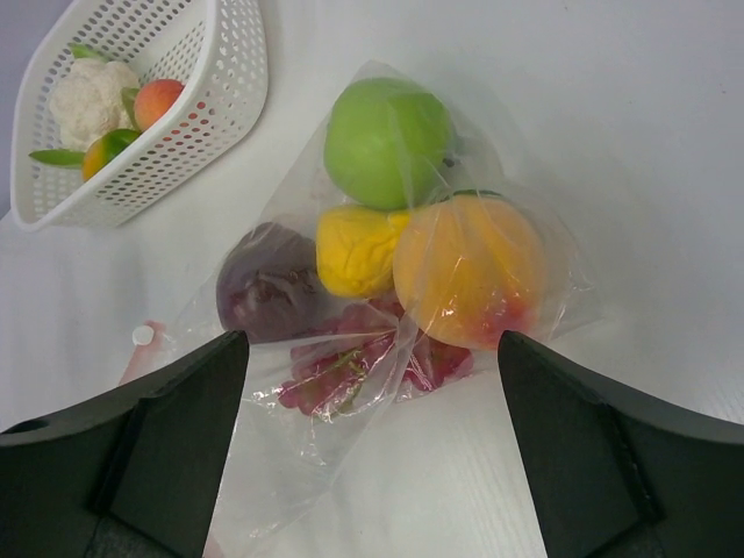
If this photo were mirrored horizontally, which would appear on the left, the green apple or the peach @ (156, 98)? The green apple
If someone pokes the left side of the peach from the camera's perspective, does it slide farther or closer with respect to the mango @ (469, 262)? Closer
Camera's-eye view: which sideways move, left or right, would risk hitting the mango? Right
In a camera coordinate system whose z axis points into the scene, would the mango sit at a higher z than the peach? No
